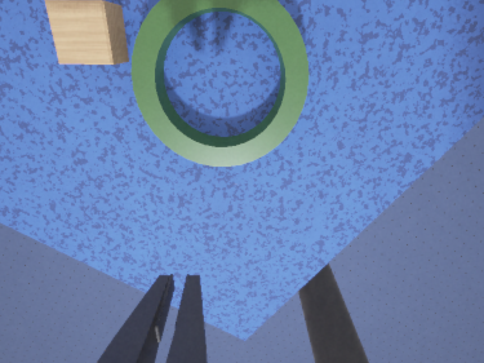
[INFO] jaw tip to the block near [88, 31] distance: 5.5 in.
[INFO] Hand cam up/down from the gripper's centerline for the roll of tape near [155, 61]: Up.
[INFO] the spot at pixel [221, 265] fingertip range: 6.3 in.
[INFO] left-right and up-down from the tool axis to the spot at pixel [336, 75]: Right by 3.3 in / up by 2.3 in.
[INFO] fingers to the roll of tape near [155, 61] forward along the tool axis: 4.0 in.
